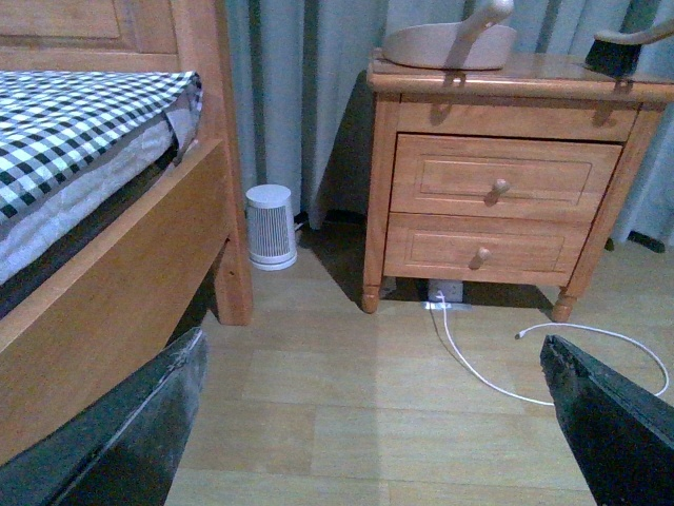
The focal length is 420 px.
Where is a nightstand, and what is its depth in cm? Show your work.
Position in the image: (495, 199)
Edges: (371, 180), (628, 191)
Apparent size = sqrt((628 - 371)^2 + (191 - 180)^2) = 257 px
Actual size: about 46.2 cm
Distance = focal length * actual size / apparent size = 420 * 46.2 / 257 = 75.5 cm
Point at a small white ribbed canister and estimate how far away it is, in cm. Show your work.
Position in the image: (272, 226)
Edges: (267, 184), (274, 270)
Apparent size = sqrt((274 - 267)^2 + (270 - 184)^2) = 86 px
Actual size: about 22.4 cm
Distance = focal length * actual size / apparent size = 420 * 22.4 / 86 = 109.4 cm
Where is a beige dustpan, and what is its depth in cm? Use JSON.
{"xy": [451, 42], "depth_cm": 65.3}
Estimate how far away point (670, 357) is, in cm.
86.1
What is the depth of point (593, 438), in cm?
8.4
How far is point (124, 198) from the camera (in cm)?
45.2
